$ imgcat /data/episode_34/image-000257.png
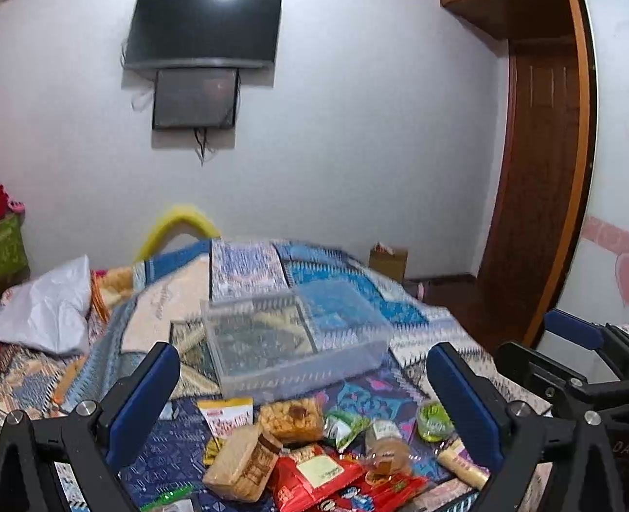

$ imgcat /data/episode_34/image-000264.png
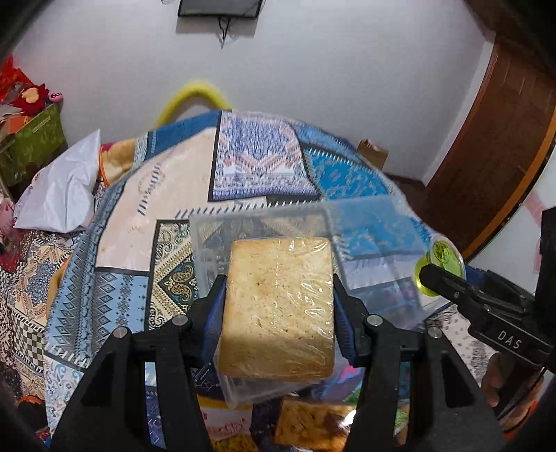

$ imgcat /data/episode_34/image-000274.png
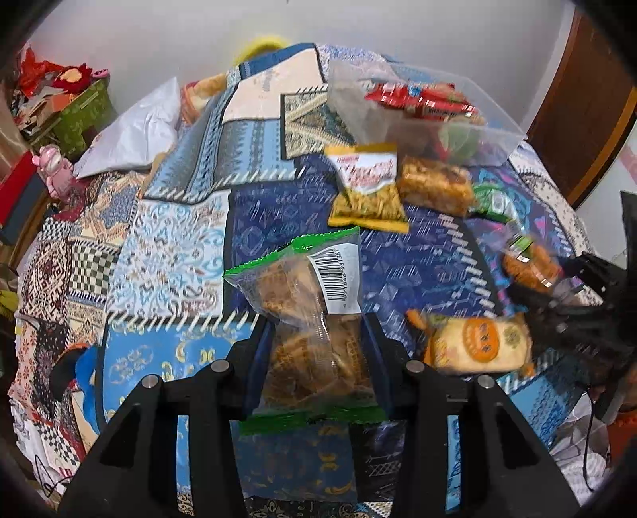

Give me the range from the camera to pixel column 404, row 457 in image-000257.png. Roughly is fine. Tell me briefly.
Maybe 20 cm.
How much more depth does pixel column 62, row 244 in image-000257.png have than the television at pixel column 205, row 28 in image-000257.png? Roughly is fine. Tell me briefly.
Estimated 17 cm.
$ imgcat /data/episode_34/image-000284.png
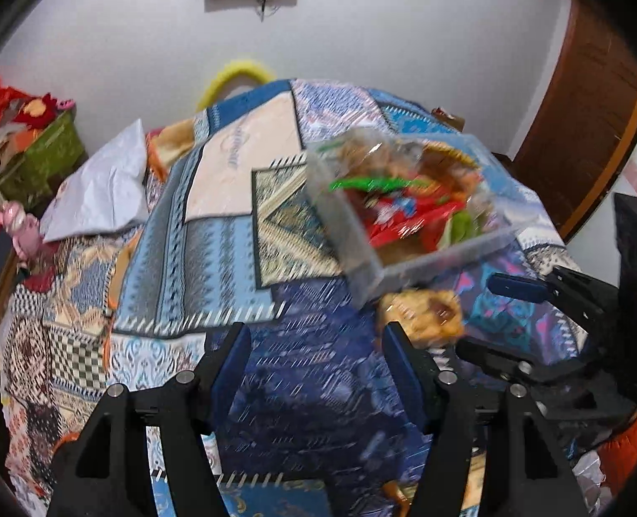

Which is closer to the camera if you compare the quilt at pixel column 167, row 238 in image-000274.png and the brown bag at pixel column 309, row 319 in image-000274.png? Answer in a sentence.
The brown bag sits closer.
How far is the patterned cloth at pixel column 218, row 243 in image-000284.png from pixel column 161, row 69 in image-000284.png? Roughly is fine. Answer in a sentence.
It comes to 121 cm.
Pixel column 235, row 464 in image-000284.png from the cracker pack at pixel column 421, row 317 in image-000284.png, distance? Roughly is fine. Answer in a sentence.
The distance is about 20 cm.
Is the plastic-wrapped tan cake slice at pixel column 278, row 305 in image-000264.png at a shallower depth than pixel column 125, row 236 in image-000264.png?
Yes.
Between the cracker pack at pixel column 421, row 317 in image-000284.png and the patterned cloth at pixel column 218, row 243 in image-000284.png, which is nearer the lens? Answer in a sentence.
That's the cracker pack.
